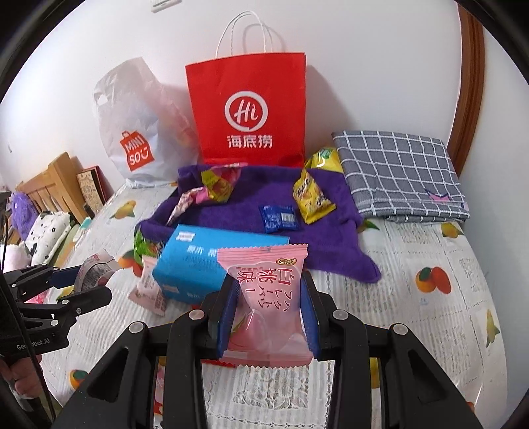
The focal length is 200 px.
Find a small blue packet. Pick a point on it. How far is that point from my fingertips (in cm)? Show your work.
Where the fingertips would meet: pixel (270, 280), depth ≈ 12.9 cm
Small blue packet: pixel (278, 218), depth ≈ 31.7 cm
Forward = object depth - fingertip depth = 31.7 - 12.9 = 18.8 cm
Right of the fingertips ≈ 1.4 cm
Down from the fingertips ≈ -4.7 cm
Straight-line distance = √(forward² + right² + down²) = √(18.8² + 1.4² + (-4.7)²) = 19.4 cm
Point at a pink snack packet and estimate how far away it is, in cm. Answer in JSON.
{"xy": [267, 335], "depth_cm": 8.9}
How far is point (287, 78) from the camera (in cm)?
29.0
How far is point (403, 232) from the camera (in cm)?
31.3
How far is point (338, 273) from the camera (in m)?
0.26
